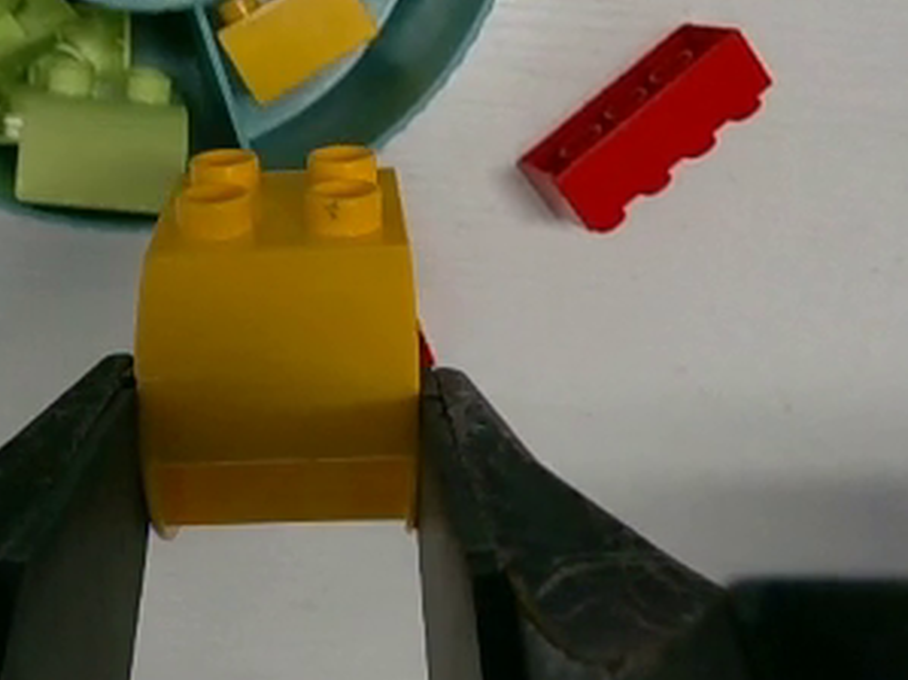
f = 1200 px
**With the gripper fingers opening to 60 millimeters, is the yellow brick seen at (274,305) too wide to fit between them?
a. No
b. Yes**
a

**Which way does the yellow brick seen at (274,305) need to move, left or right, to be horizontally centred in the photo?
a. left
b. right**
b

